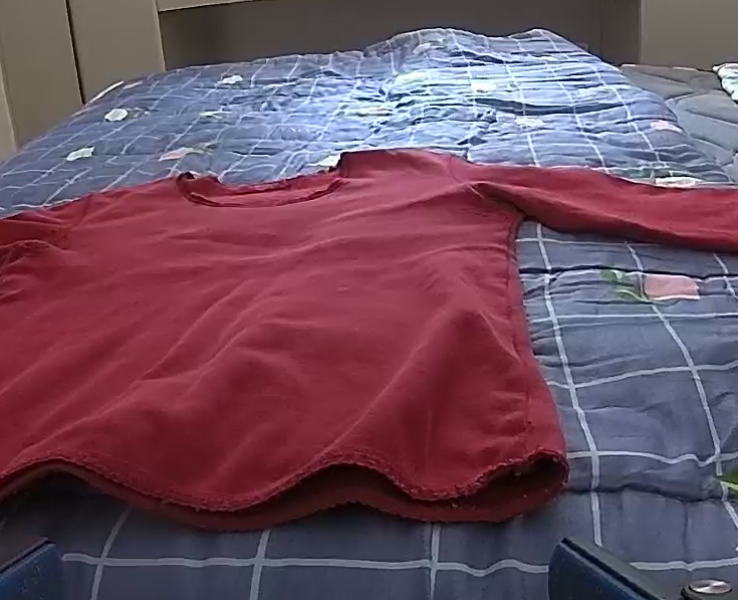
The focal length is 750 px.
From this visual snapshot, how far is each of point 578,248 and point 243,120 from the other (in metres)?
0.640

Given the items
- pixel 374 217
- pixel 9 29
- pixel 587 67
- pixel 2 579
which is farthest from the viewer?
pixel 9 29

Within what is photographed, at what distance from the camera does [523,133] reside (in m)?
0.841

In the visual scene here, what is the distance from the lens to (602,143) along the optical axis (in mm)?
788

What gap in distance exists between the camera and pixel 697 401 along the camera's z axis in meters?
0.349

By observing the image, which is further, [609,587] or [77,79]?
[77,79]

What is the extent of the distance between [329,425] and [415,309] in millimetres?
124

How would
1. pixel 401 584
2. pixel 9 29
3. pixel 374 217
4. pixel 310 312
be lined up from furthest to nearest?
pixel 9 29
pixel 374 217
pixel 310 312
pixel 401 584

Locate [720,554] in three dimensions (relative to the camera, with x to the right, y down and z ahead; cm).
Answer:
(14.4, 9.9, 26.7)

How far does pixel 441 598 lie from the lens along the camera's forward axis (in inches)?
10.19

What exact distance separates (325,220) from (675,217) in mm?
290

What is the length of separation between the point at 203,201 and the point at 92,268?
0.164 meters

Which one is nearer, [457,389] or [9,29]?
[457,389]

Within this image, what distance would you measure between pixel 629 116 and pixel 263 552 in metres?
0.789

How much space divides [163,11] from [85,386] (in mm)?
1888

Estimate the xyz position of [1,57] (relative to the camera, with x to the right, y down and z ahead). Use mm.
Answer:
(-1124, -779, 2060)

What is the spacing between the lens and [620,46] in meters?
1.999

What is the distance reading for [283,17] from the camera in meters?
2.195

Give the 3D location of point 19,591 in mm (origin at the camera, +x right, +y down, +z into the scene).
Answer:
(-55, 46, 104)

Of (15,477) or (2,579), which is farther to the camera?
(15,477)

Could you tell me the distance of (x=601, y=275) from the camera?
1.624 ft

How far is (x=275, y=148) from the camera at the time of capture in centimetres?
89.4

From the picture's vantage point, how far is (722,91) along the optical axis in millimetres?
1288
